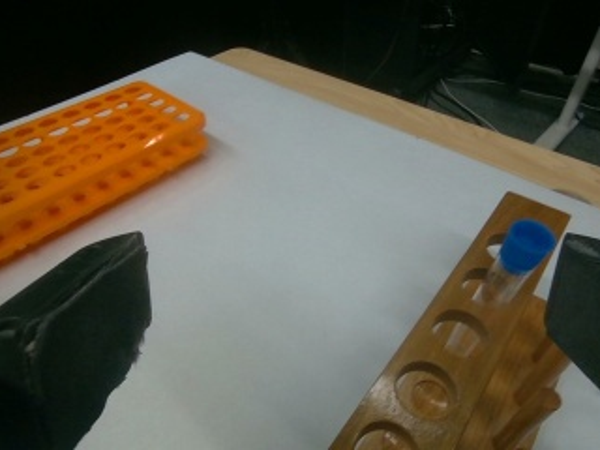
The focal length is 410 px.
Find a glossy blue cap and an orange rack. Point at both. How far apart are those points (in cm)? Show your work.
Glossy blue cap: pixel (529, 240), depth ≈ 15.3 cm
Orange rack: pixel (6, 190), depth ≈ 31.3 cm
Gap across the image ≈ 31.7 cm
Depth gap = 31.3 - 15.3 = 16.0 cm
Distance = sqrt(gap across the image^2 + depth gap^2) = sqrt(31.7^2 + 16.0^2) = 35.5 cm
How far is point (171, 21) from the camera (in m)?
1.255
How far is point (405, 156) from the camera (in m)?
0.408
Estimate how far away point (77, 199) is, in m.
0.342
